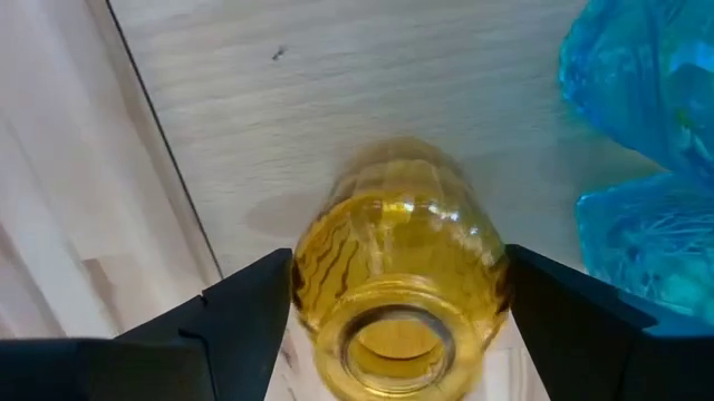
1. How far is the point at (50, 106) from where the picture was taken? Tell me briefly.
Looks like 207 millimetres.
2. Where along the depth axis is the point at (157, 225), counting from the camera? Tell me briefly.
Close to 230 millimetres.
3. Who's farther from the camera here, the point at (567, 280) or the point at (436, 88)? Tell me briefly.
It would be the point at (436, 88).
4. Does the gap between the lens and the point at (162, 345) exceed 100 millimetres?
no
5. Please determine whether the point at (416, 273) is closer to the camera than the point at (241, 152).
yes
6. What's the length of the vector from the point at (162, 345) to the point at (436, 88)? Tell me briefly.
Straight line: 125 millimetres.
